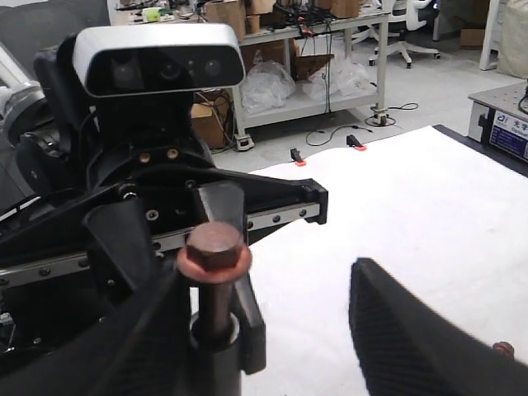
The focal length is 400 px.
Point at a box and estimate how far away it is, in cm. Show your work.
Location: (228, 16)
Opposite edges: (207, 20), (245, 20)
Span in pixels = 245 − 207 = 38 px
Physical span ≈ 18.9 cm
Distance from the camera = focal length × physical span / span in pixels = 400 × 18.9 / 38 = 198.9 cm
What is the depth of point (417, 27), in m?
3.44
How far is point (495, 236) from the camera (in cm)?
53.6
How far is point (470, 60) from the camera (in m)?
3.44
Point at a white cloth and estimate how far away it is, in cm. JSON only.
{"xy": [424, 205], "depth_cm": 61.2}
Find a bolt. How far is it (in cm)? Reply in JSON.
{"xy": [173, 153], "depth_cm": 19.9}
